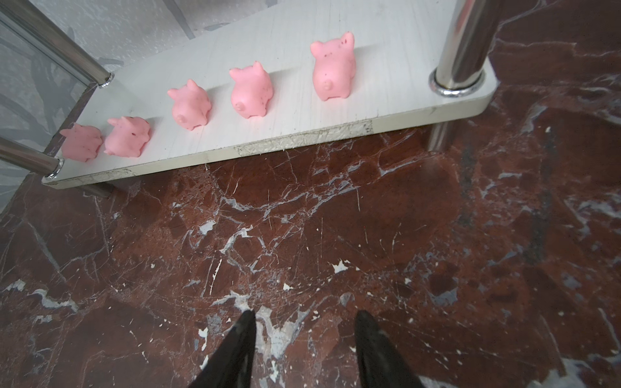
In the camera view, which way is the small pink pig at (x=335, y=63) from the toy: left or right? right
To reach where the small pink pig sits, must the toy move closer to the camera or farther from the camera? closer
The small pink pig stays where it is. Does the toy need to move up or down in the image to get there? up
